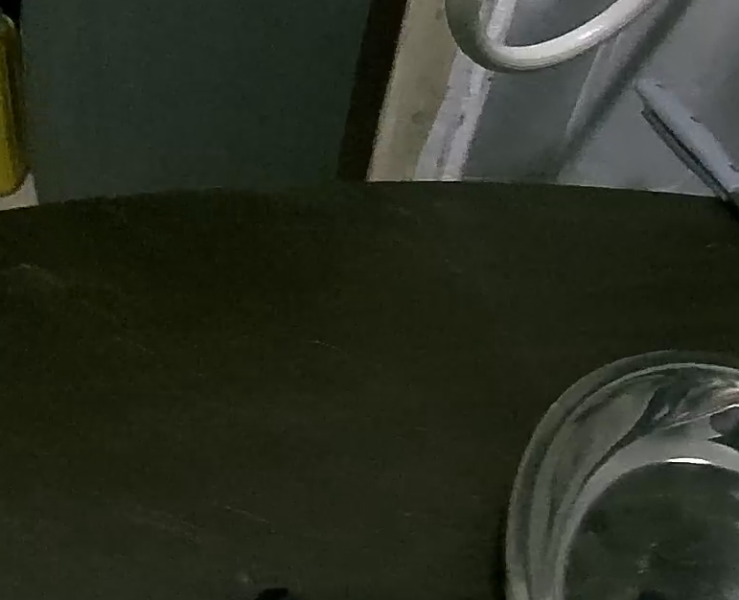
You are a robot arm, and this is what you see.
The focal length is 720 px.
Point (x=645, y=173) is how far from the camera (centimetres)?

Estimated at 53.7 cm.

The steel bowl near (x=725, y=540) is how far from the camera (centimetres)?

Estimated at 19.0 cm.

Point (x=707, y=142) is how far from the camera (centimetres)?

Estimated at 38.1 cm.

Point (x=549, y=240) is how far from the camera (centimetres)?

Estimated at 29.5 cm.

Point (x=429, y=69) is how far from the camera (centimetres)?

Estimated at 59.9 cm.

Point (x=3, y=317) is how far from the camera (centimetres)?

Estimated at 21.6 cm.

